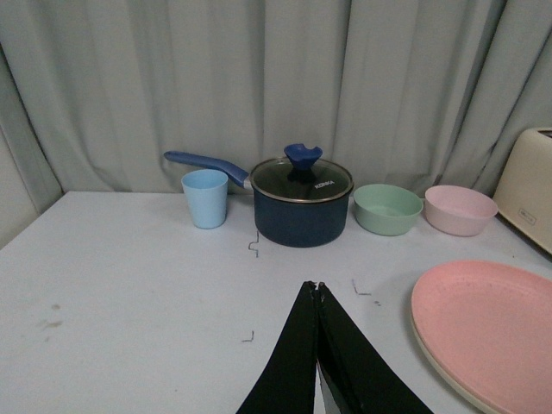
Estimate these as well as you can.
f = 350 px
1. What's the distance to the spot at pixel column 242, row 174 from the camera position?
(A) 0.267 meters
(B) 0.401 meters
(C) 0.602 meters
C
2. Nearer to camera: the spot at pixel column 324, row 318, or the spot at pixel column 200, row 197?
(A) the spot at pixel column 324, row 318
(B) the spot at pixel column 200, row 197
A
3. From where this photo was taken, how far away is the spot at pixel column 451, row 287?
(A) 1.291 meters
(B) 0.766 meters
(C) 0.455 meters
C
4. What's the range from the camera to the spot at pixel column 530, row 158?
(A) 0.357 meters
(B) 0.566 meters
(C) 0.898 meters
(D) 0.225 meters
B
